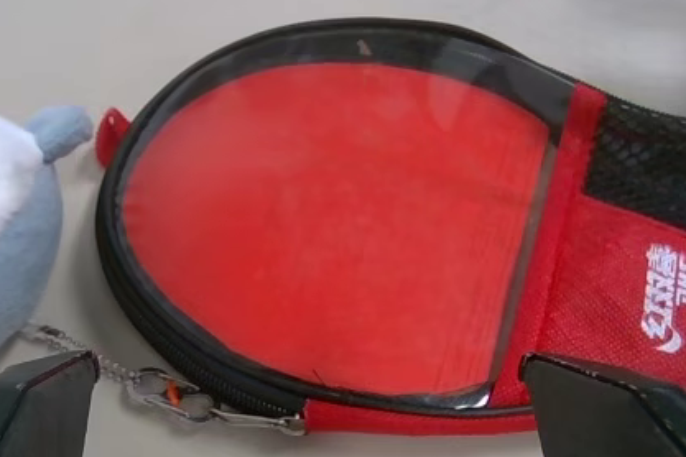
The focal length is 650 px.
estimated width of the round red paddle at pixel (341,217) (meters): 0.138
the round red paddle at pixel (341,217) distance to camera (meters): 0.231
